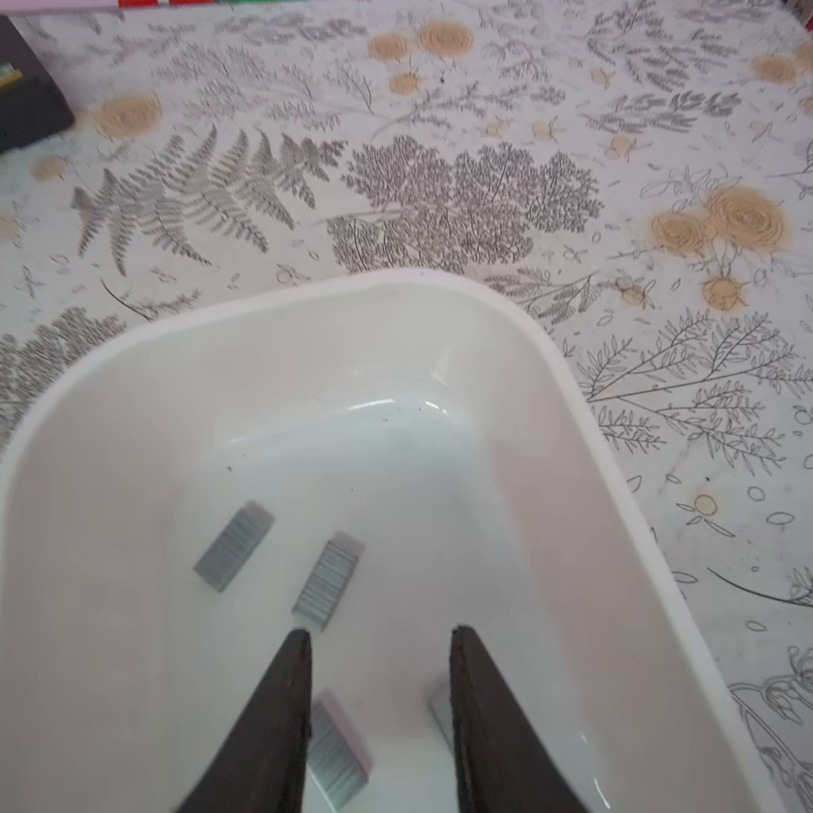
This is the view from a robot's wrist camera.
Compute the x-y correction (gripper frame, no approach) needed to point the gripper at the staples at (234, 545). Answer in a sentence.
Aligning the claw with the staples at (234, 545) in the end effector's frame takes 52 millimeters to the left and 36 millimeters down.
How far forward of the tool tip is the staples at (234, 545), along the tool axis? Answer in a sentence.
Moving straight along its axis, the tool tip reaches the level of the staples at (234, 545) after 67 millimeters.
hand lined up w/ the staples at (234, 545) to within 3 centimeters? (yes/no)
no
